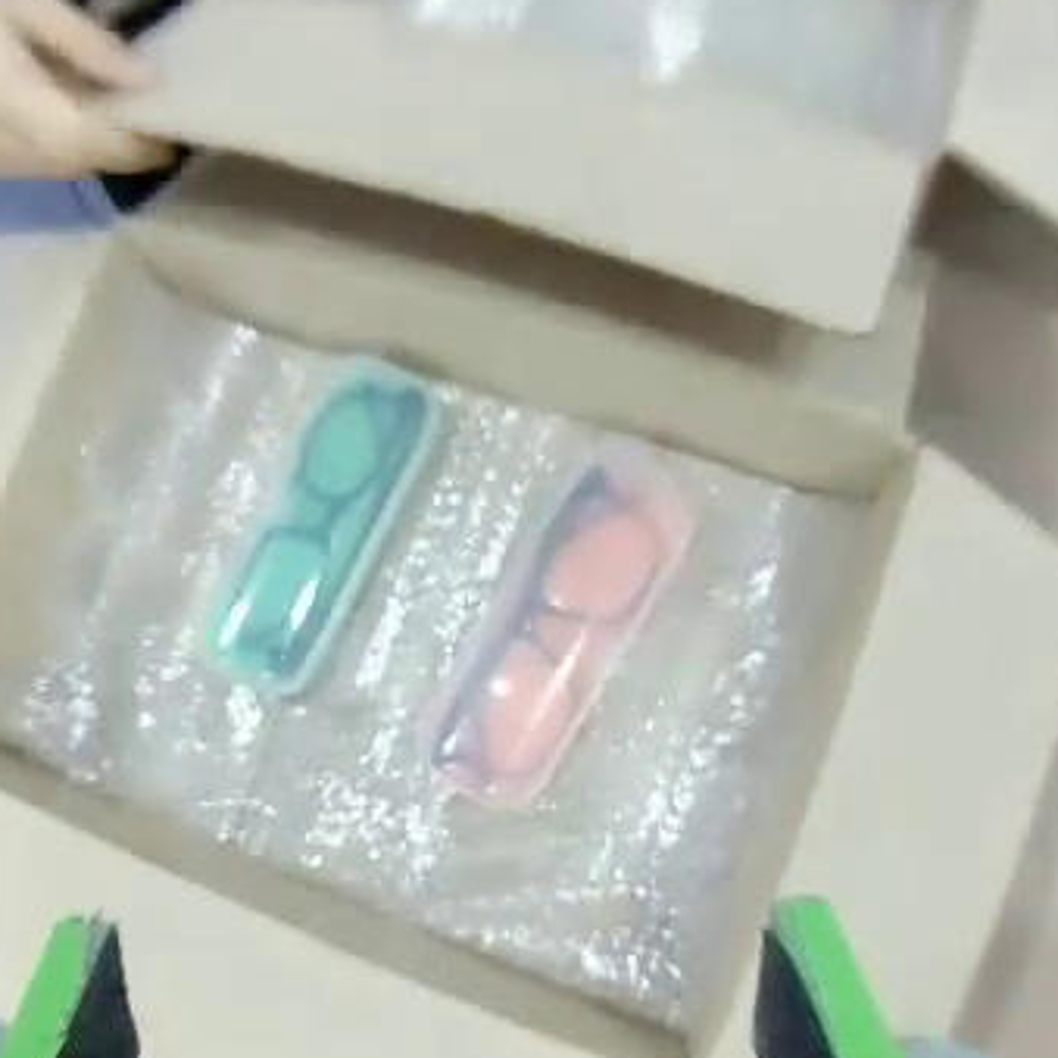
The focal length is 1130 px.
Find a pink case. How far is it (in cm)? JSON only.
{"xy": [578, 588], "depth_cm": 51.1}
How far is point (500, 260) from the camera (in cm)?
49.6
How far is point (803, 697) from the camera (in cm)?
47.4
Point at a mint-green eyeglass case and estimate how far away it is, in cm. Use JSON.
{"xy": [372, 432], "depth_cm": 53.1}
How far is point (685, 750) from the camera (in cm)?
49.0
